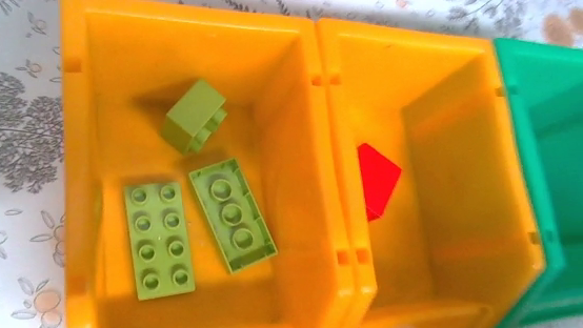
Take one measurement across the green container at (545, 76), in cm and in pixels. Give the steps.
True size: about 18.2 cm
Edges: (540, 44), (540, 321)
Apparent size = 321 - 44 = 277 px
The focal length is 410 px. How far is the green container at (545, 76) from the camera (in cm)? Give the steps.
Distance from the camera = focal length * true size / apparent size = 410 * 18.2 / 277 = 26.9 cm
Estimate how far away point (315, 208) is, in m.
0.202
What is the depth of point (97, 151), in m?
0.213
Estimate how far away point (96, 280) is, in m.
0.160
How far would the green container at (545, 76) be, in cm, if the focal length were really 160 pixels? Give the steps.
Distance from the camera = focal length * true size / apparent size = 160 * 18.2 / 277 = 10.5 cm
